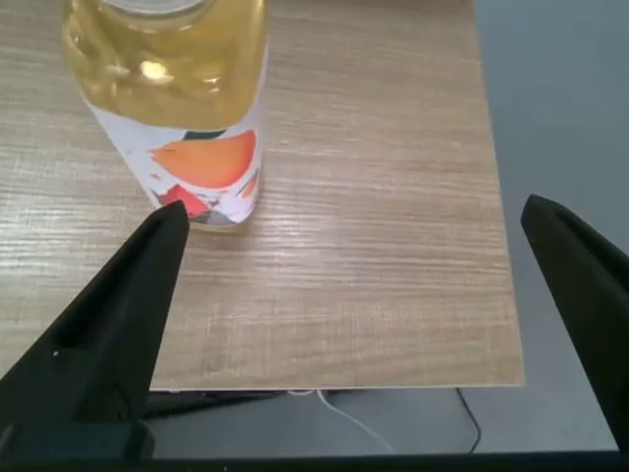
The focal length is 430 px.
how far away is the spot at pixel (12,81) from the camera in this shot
About 26.1 cm
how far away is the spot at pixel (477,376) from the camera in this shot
About 25.3 cm
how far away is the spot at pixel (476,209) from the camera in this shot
About 28.3 cm
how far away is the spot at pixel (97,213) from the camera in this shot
About 24.9 cm
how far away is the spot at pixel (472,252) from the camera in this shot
About 27.4 cm
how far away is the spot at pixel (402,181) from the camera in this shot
About 27.9 cm
